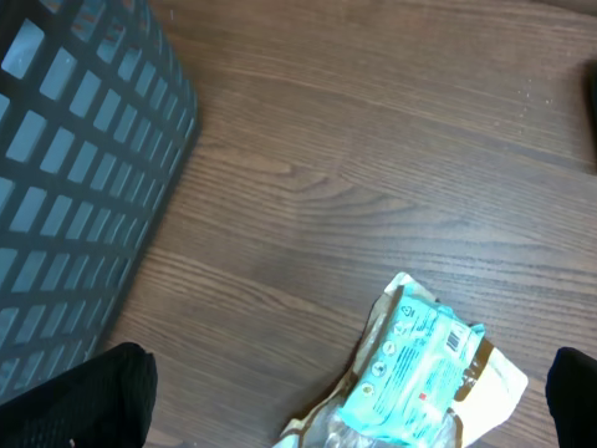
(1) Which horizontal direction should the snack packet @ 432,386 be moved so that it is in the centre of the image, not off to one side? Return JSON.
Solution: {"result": "left"}
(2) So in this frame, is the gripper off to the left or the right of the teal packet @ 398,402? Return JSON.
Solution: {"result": "left"}
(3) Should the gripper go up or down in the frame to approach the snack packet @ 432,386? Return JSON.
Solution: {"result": "down"}
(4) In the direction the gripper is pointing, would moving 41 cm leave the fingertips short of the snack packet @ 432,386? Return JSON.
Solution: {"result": false}
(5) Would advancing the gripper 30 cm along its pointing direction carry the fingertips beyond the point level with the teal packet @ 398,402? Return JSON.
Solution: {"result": true}
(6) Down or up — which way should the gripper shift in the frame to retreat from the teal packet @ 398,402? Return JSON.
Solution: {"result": "up"}
